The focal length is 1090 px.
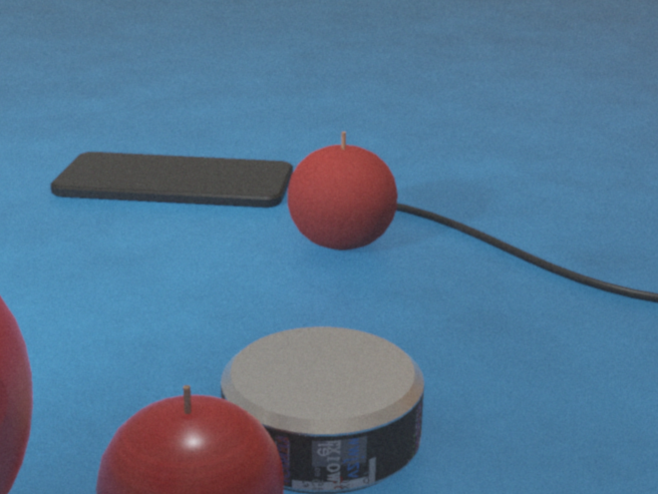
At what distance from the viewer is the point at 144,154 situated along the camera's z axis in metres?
0.793

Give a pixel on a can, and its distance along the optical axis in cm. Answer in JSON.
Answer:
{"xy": [331, 405], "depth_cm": 43.2}

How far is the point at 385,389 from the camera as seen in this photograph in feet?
1.455

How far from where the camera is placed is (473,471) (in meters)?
0.452

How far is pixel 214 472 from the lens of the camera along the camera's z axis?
36.2 centimetres

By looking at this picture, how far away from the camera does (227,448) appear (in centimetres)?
36.8

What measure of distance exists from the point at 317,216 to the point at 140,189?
6.11 inches

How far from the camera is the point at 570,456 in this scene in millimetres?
462

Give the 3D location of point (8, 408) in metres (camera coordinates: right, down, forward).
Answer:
(-0.068, 0.034, 0.234)

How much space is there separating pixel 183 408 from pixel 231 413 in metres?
0.017

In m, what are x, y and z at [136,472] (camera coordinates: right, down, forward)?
(-0.064, 0.075, 0.364)

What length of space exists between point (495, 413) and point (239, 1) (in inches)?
38.02

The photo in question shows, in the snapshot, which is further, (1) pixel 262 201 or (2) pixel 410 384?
(1) pixel 262 201

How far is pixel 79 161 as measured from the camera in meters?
0.777

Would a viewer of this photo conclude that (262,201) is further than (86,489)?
Yes

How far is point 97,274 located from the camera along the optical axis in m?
0.623

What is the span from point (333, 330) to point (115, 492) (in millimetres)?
150

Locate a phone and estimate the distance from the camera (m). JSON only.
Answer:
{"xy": [174, 180], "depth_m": 0.744}
